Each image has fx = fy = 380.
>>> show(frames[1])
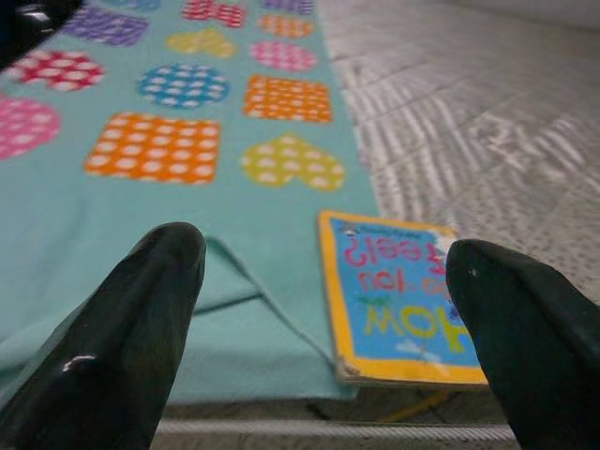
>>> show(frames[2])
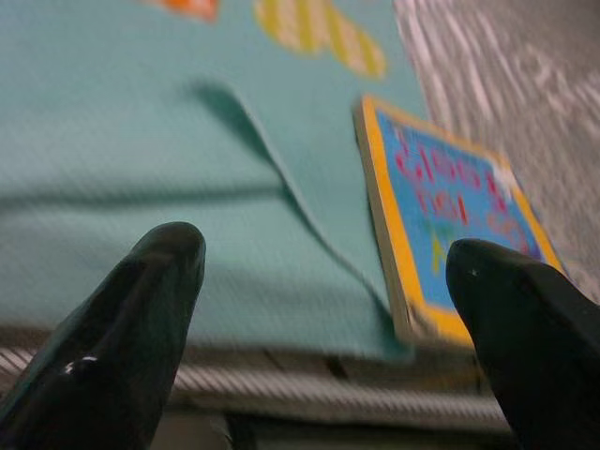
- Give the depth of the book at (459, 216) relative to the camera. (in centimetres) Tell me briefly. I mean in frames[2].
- Roughly 24.8 cm.
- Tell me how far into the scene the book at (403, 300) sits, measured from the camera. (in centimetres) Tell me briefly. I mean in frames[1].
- 33.1 cm from the camera.
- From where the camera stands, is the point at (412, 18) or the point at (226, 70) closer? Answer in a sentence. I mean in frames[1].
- The point at (226, 70) is in front.
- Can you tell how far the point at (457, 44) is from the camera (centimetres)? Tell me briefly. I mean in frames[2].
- Somewhere near 46.5 cm.
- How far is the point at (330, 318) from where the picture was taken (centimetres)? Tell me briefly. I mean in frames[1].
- Maybe 30.1 cm.
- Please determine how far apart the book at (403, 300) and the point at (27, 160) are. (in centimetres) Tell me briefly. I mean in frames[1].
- 39.8 cm
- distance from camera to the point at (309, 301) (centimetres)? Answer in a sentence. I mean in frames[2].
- I'd say 17.3 cm.
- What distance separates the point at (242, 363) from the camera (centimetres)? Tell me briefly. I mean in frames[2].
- 18.4 cm, roughly.
